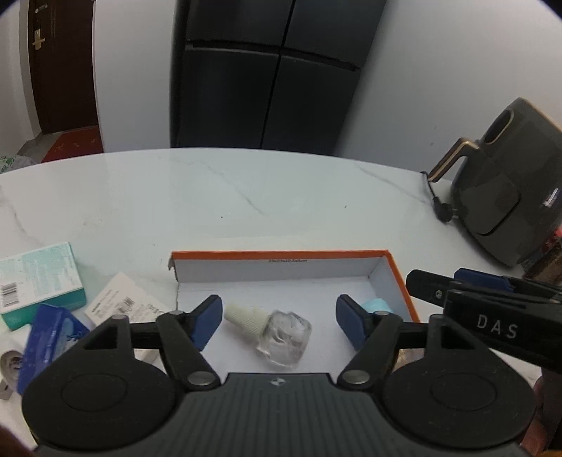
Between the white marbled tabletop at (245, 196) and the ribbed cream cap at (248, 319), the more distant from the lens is the white marbled tabletop.
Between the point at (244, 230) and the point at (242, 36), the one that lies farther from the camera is the point at (242, 36).
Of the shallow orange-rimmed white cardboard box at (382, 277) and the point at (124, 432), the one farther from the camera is the shallow orange-rimmed white cardboard box at (382, 277).
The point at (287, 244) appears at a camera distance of 31.7 cm.
